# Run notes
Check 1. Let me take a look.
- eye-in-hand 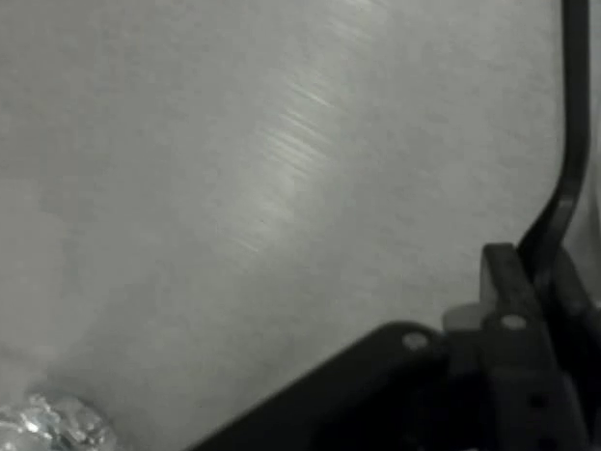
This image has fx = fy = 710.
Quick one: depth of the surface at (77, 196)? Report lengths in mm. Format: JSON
{"result_mm": 263}
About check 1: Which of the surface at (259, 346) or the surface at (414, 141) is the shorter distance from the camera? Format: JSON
{"result": "surface at (414, 141)"}
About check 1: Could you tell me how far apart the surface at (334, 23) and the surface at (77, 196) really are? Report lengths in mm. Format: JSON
{"result_mm": 115}
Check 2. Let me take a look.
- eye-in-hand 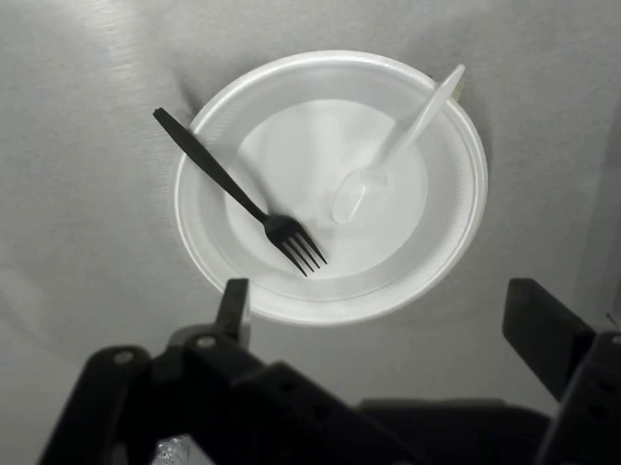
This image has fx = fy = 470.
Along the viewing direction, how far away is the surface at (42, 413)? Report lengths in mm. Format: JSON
{"result_mm": 490}
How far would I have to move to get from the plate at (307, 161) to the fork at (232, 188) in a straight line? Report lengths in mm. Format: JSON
{"result_mm": 59}
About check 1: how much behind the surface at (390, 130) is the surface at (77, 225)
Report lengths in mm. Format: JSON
{"result_mm": 57}
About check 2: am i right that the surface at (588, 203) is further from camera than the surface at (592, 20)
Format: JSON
{"result": true}
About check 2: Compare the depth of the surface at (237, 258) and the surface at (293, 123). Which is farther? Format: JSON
{"result": "surface at (237, 258)"}
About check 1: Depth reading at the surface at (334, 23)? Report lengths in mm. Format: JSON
{"result_mm": 207}
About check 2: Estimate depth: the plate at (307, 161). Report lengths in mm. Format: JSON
{"result_mm": 347}
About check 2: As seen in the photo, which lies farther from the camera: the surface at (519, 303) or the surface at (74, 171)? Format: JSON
{"result": "surface at (74, 171)"}
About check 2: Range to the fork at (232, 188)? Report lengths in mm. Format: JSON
{"result_mm": 329}
